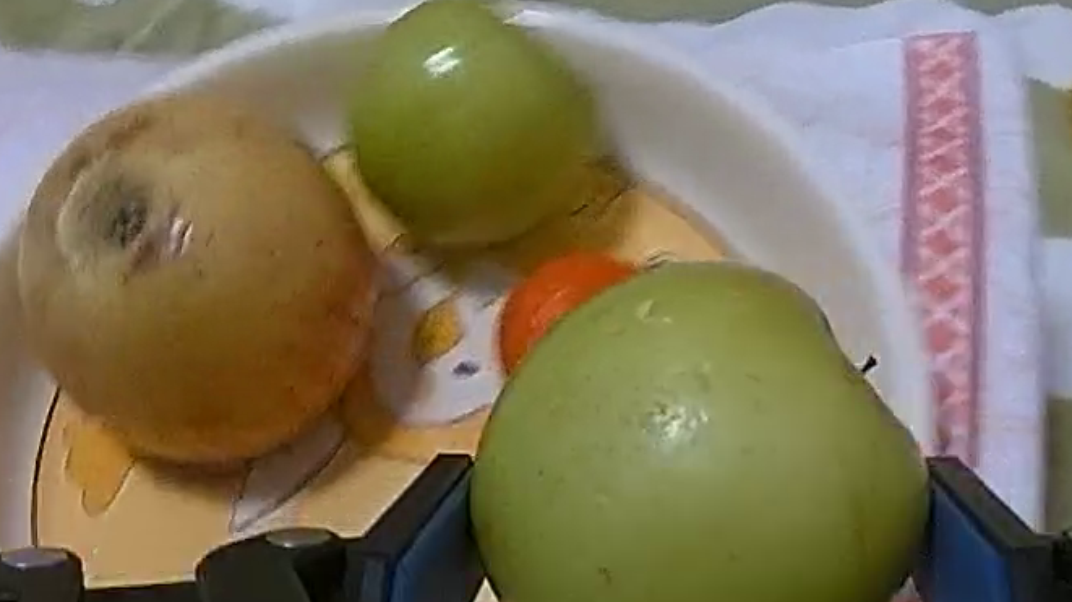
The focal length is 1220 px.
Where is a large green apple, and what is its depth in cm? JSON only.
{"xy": [699, 479], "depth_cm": 11.5}
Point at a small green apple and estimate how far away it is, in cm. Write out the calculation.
Position in the image: (472, 122)
Endpoints: (393, 21), (543, 224)
Apparent size = sqrt((543 - 393)^2 + (224 - 21)^2) = 252 px
Real size: about 5.3 cm
Distance = focal length * real size / apparent size = 1220 * 5.3 / 252 = 25.7 cm
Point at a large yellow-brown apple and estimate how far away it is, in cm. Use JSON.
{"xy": [197, 284], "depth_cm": 19.7}
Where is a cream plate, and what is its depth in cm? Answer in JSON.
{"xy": [805, 187], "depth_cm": 24.4}
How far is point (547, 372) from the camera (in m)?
0.129
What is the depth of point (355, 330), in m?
0.224
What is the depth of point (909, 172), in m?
0.290
